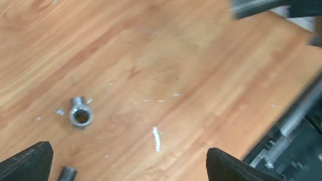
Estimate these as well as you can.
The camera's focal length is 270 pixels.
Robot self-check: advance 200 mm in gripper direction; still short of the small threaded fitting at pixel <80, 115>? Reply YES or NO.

NO

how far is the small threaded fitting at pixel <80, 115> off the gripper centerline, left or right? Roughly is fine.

From here, 6 cm left.

